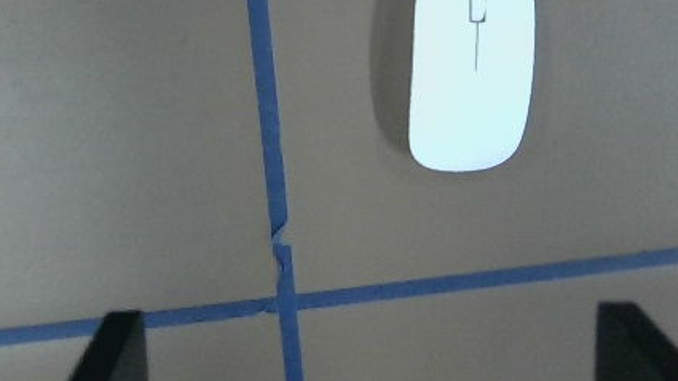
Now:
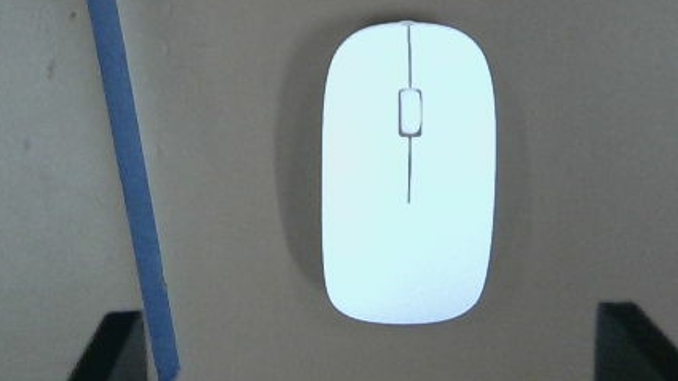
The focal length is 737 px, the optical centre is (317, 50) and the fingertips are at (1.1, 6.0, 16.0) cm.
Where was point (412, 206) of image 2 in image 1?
[477, 74]
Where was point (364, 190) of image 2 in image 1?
[444, 62]
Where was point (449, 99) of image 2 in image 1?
out of view
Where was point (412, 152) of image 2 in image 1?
[479, 33]
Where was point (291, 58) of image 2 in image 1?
out of view
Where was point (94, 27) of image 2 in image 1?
out of view
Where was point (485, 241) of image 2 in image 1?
[525, 103]
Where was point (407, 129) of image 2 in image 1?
[475, 17]
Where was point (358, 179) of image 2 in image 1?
[440, 54]
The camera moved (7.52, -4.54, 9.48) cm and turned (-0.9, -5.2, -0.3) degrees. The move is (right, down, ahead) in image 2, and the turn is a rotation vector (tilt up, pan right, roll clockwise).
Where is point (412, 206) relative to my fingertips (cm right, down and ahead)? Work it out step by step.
Match in image 1: (477, 74)
Lens distortion: small
With the camera's turn undone = (477, 74) rotated by (0.9, 5.2, 0.3) degrees = (548, 64)
Parallax in y = 64 - 206 = -142 px
Pixels from centre = 64 - 50 = 14 px
Depth = (focal length · move down - pixels from centre · move ahead) / parallax = (737 · (-4.54) - 14 · 9.48) / (-142) = (-3345.98 - 132.72) / (-142) = -3478.7 / (-142) = 24.5 cm
Right of the camera = (x - centre x) · depth / focal length = (412 - 317) · 24.5 / 737 = 3.2 cm
Down from the camera = (y - centre y) · depth / focal length = (206 - 50) · 24.5 / 737 = 5.2 cm
From the fingertips = (right, down, depth) - fingertips = (3.2, 5.2, 24.5) - (1.1, 6.0, 16.0) = (2.1, -0.8, 8.5) cm
Between the fingers? no
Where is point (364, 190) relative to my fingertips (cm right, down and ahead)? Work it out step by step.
Match in image 1: (444, 62)
Lens distortion: small
With the camera's turn undone = (444, 62) rotated by (0.9, 5.2, 0.3) degrees = (514, 51)
Parallax in x = 514 - 364 = 150 px
Pixels from centre = 514 - 317 = 197 px
Depth = (focal length · move right - pixels from centre · move ahead) / parallax = (737 · 7.52 - 197 · 9.48) / 150 = (5542.24 - 1867.56) / 150 = 3674.68 / 150 = 24.5 cm
Right of the camera = (x - centre x) · depth / focal length = (364 - 317) · 24.5 / 737 = 1.6 cm
Down from the camera = (y - centre y) · depth / focal length = (190 - 50) · 24.5 / 737 = 4.7 cm
From the fingertips = (right, down, depth) - fingertips = (1.6, 4.7, 24.5) - (1.1, 6.0, 16.0) = (0.5, -1.3, 8.5) cm
Between the fingers? no
